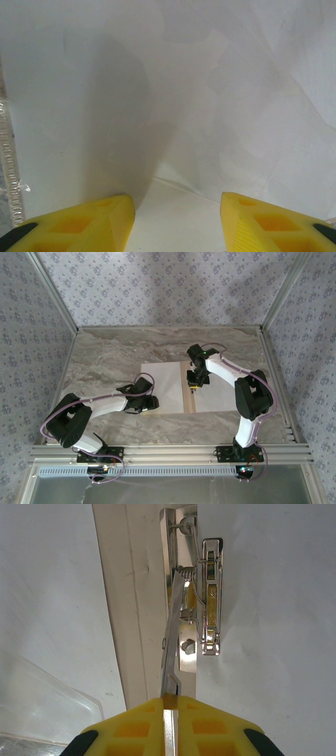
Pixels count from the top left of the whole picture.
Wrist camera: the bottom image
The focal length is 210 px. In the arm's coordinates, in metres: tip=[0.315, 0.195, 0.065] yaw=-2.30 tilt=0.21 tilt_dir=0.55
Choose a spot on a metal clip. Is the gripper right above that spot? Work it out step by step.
Metal clip: pixel (173, 635)
Where the gripper would land: (184, 656)
Gap right in the image ≈ -0.003 m
Gap up in the image ≈ 0.026 m
Image right, in the arm's axes = (cos(yaw), sin(yaw)) = (cos(-2.30), sin(-2.30)) = (-0.666, -0.746)
Image up, in the arm's axes = (-sin(yaw), cos(yaw)) = (0.746, -0.666)
Move = gap right × image right + gap up × image up = -0.003 × (-0.666, -0.746) + 0.026 × (0.746, -0.666) = (0.021, -0.015) m
Target = tip + move = (0.315, 0.195) + (0.021, -0.015) = (0.336, 0.180) m
Length of the move = √(0.021² + (-0.015)²) = 0.026 m
Lined up (within 0.02 m)? 0.026 ≥ 0.02, so no
